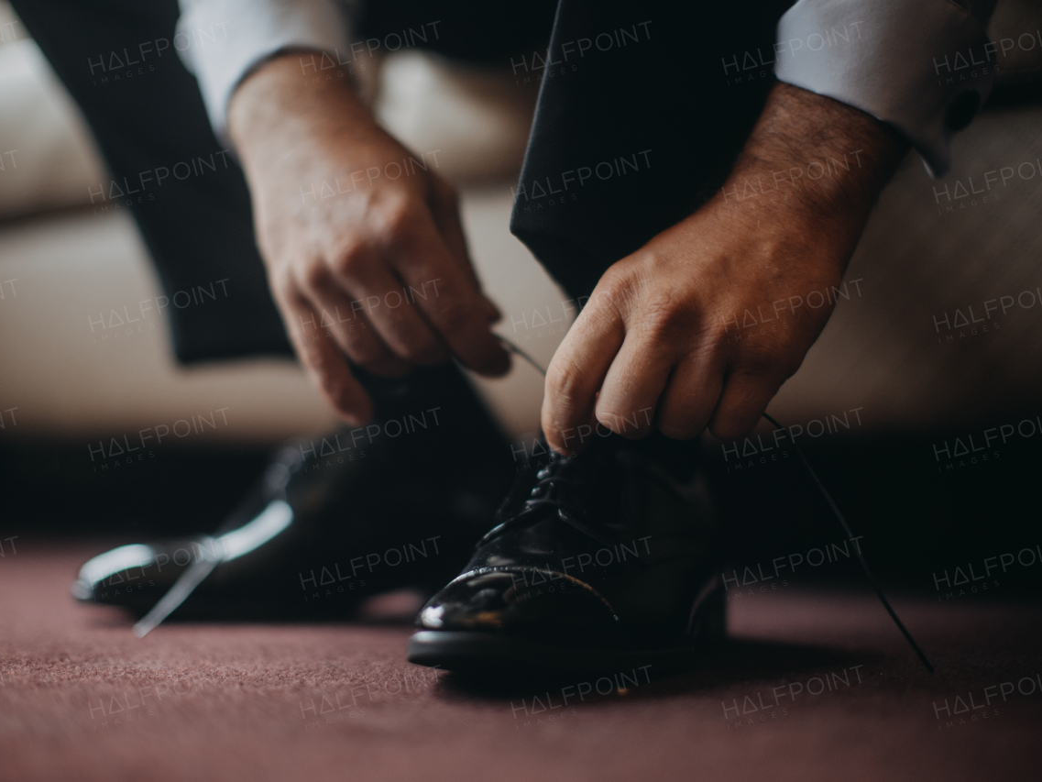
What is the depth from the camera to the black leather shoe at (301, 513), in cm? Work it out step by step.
Edge pixels: (108, 605), (456, 367)
Real size parallel to the image plane ≈ 34.8 cm
Apparent size = √((456 - 108)² + (605 - 367)²) = 422 px
Focal length ≈ 640 px
Depth = focal length × real size / apparent size = 640 × 34.8 / 422 = 52.8 cm
